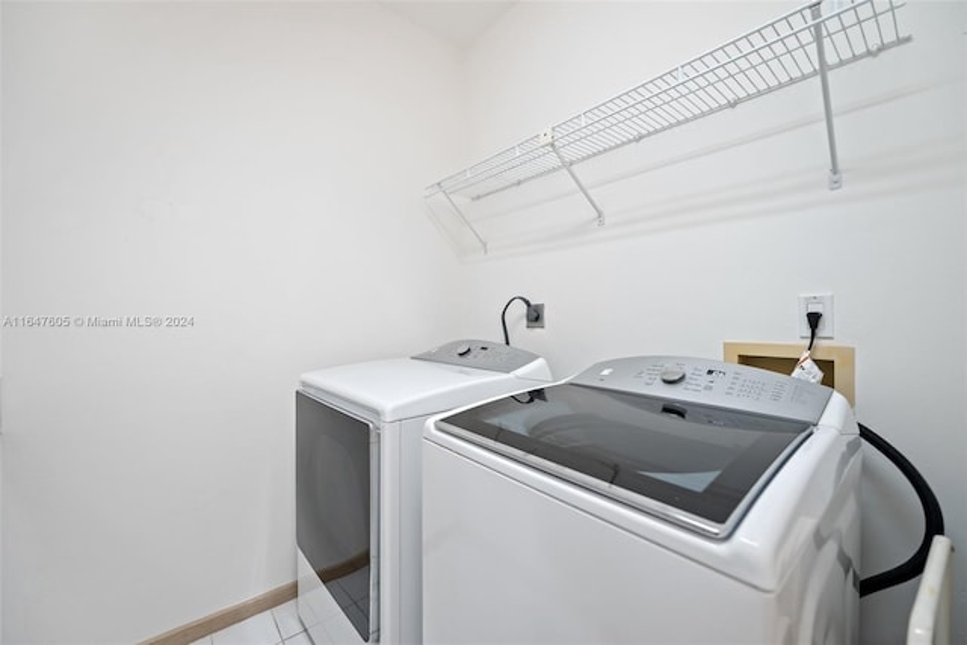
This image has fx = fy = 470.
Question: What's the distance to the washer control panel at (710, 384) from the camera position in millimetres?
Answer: 973

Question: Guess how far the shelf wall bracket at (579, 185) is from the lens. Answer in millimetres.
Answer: 1425

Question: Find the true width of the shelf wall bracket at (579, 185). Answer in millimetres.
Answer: 19

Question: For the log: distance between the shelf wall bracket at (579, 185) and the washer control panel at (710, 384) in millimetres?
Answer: 727

